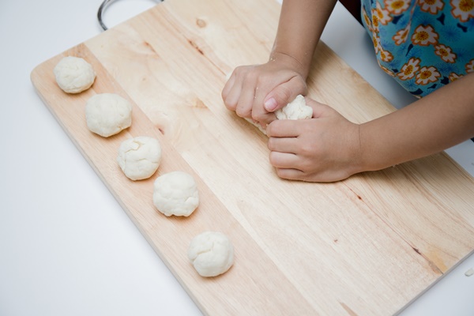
Q: Estimate how far from the lens the round dough ball seen at 107,114 is.
A. 24.1 inches B. 50.6 inches C. 11.5 inches
A: A
Q: How far does the round dough ball seen at 107,114 sit from point 65,159?
A. 5.3 inches B. 1.2 inches C. 2.5 inches
A: C
Q: What distance separates point 342,229 from the camera?
A. 62.1 inches B. 101.1 inches C. 23.4 inches D. 38.2 inches
A: C
Q: Let me know the depth of point 65,159.
A. 7.5 inches B. 13.8 inches C. 25.3 inches D. 46.4 inches
A: C
Q: From where this photo was taken, how far away is point 285,126?
A. 40.5 inches B. 23.9 inches
A: B
Q: If I'm looking through this camera, how far away is point 42,205?
A. 5.4 inches B. 11.5 inches C. 52.3 inches D. 24.5 inches
A: D
Q: Tell me how far it is between point 342,229 and point 42,205.
A. 19.6 inches B. 9.8 inches
A: B
